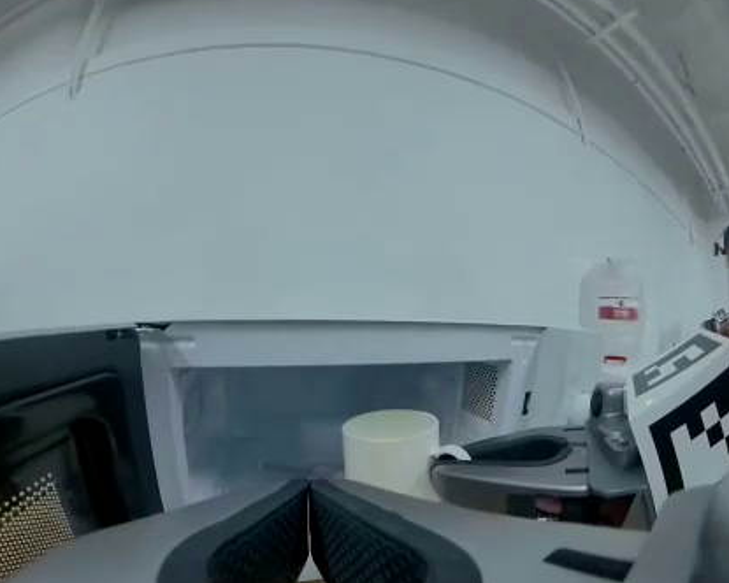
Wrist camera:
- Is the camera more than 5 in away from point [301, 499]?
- no
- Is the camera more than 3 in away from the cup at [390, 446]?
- yes
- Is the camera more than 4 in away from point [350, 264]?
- yes
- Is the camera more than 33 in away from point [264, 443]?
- no
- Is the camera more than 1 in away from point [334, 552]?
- yes
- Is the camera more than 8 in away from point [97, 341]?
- no
